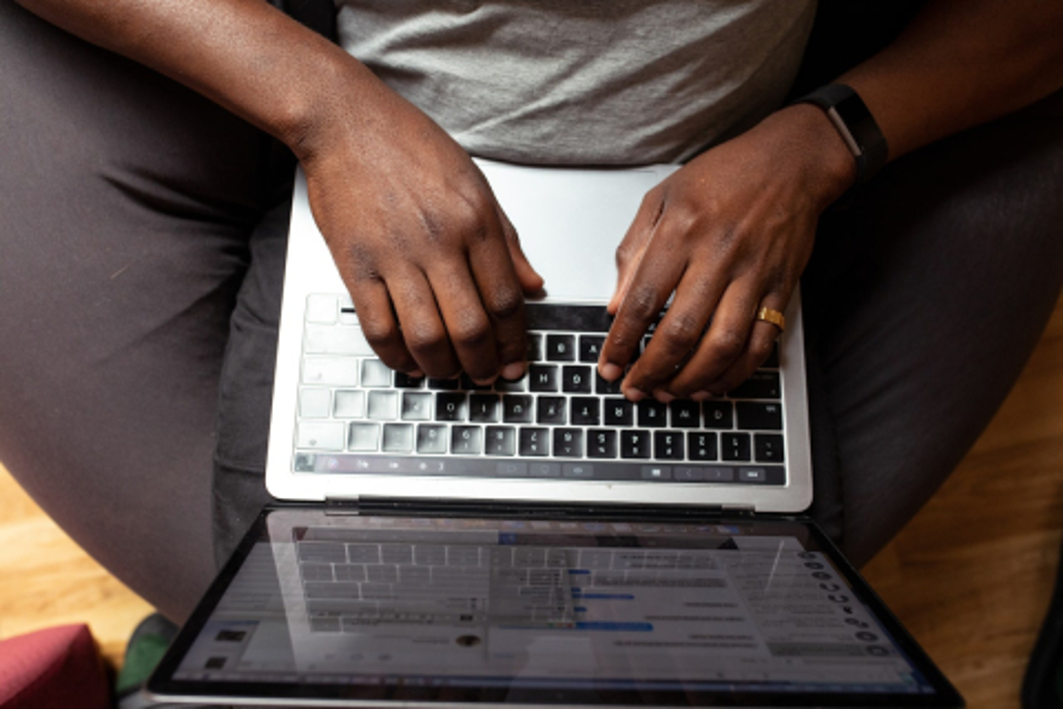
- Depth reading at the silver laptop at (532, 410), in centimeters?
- 52.1 centimetres.
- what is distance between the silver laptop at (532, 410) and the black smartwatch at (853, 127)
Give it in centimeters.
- 24.8 centimetres.
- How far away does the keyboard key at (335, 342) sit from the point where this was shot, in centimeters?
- 52.4 centimetres.
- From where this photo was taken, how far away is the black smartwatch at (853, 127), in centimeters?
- 53.4 centimetres.
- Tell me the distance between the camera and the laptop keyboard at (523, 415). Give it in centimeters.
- 52.0 centimetres.
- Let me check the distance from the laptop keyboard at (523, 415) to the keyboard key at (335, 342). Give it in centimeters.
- 11.5 centimetres.
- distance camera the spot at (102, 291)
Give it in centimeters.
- 55.4 centimetres.
